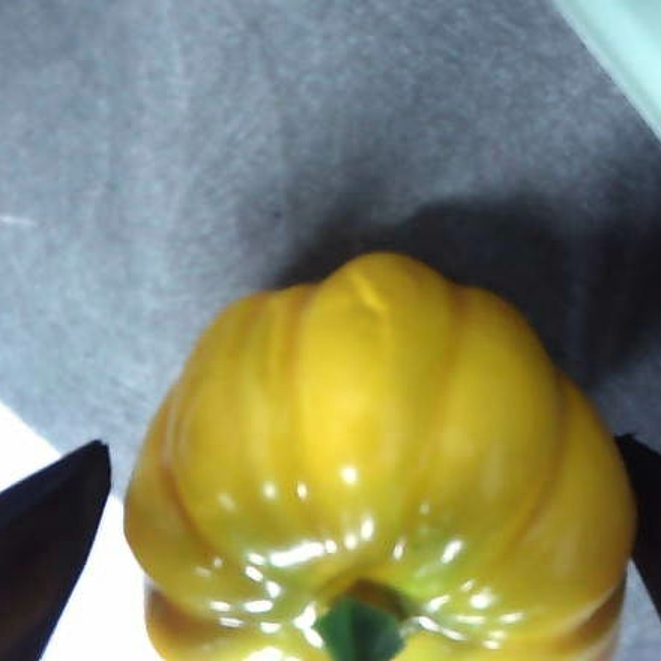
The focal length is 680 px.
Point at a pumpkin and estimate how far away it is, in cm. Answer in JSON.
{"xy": [377, 449], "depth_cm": 8.6}
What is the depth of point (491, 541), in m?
0.086
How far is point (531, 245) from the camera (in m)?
0.122
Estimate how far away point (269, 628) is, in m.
0.095
